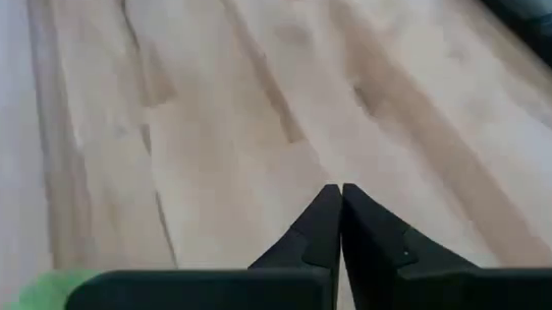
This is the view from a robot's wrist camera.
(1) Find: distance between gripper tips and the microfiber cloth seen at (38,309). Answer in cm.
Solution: The microfiber cloth sits 13.6 cm from the gripper's fingertips.
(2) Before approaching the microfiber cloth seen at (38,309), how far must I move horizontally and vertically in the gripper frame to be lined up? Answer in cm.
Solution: The sideways and vertical offset from the gripper's axis to the microfiber cloth seen at (38,309) is 12.4 cm left and 5.6 cm down.
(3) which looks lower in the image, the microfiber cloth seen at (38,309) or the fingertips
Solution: The microfiber cloth seen at (38,309) is lower in the image.
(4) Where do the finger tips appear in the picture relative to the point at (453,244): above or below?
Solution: The finger tips appear above the point at (453,244) in the picture.
